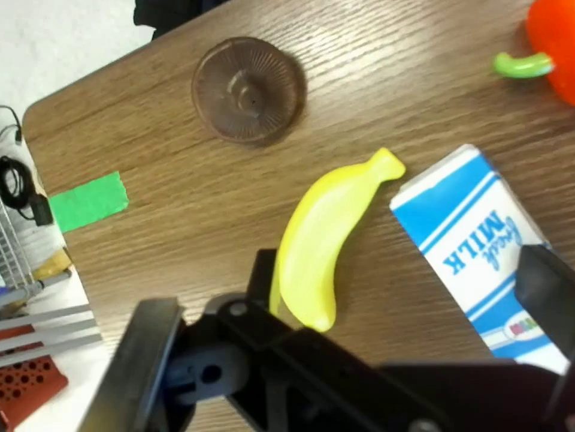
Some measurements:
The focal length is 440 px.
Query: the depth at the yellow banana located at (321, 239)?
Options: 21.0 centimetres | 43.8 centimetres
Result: 21.0 centimetres
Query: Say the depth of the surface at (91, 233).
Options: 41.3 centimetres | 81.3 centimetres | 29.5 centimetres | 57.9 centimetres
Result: 29.5 centimetres
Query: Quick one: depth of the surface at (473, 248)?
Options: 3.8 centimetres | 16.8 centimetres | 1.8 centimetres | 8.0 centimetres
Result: 16.8 centimetres
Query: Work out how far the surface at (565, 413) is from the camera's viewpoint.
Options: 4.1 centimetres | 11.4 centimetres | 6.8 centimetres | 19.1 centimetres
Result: 6.8 centimetres
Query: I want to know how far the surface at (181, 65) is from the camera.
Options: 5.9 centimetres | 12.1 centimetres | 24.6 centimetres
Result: 24.6 centimetres
